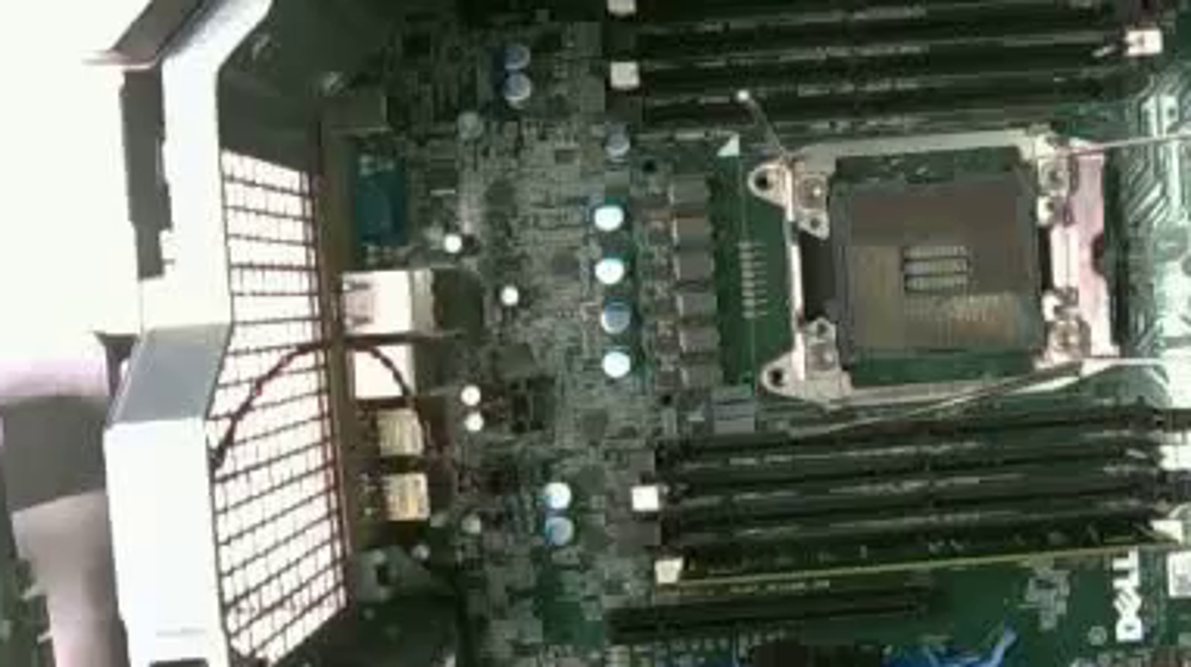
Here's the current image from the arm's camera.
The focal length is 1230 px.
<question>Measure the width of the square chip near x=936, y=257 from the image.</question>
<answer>0.057 meters</answer>
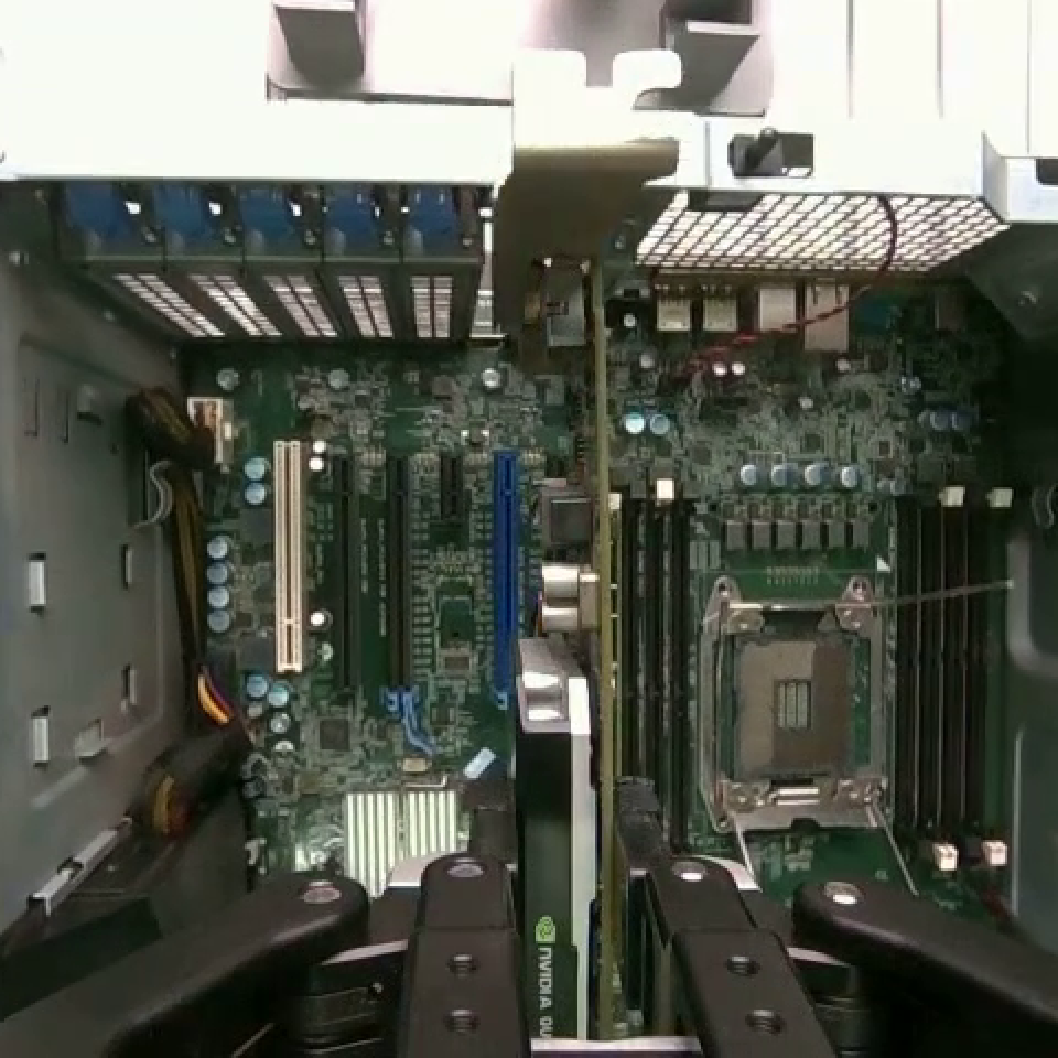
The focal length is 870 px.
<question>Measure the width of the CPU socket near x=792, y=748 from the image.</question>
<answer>0.077 meters</answer>
